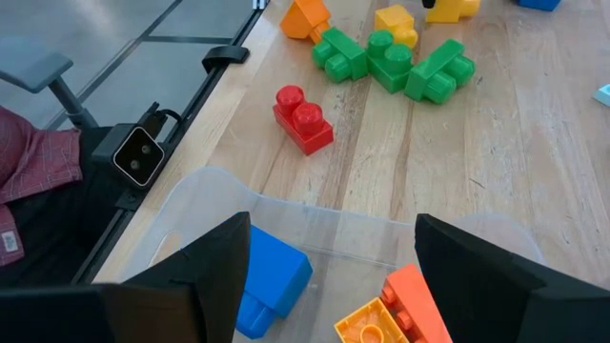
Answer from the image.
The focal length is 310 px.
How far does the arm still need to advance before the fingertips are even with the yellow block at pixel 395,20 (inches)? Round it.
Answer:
11 in.
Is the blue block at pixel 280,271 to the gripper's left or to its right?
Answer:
Left.
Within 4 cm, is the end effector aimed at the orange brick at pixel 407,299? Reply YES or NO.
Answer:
NO.
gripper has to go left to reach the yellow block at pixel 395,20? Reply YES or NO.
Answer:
NO.
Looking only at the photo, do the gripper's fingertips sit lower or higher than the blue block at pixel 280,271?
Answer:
Higher.
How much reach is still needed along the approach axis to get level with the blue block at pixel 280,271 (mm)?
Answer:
63 mm.
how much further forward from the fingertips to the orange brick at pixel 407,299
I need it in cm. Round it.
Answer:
4 cm.
